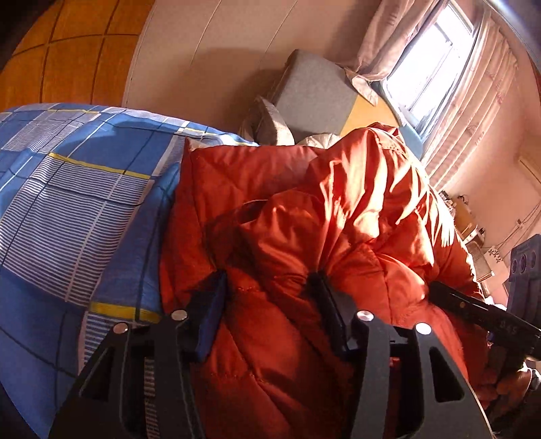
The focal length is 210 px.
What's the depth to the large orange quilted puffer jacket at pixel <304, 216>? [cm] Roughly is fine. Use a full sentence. Seen from the camera, the large orange quilted puffer jacket at pixel <304, 216> lies at a depth of 11 cm.
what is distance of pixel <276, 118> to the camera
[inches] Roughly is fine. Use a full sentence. Along the camera's viewing axis, pixel <276, 118> is 26 in out.
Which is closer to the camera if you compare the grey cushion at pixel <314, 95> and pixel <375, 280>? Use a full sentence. Of the grey cushion at pixel <314, 95> and pixel <375, 280>, the one in front from the camera's view is pixel <375, 280>.
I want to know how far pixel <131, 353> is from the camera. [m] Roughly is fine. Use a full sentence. Along the camera's viewing axis, pixel <131, 353> is 0.05 m out.
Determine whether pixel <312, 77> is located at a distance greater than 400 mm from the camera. Yes
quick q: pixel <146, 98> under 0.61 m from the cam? No
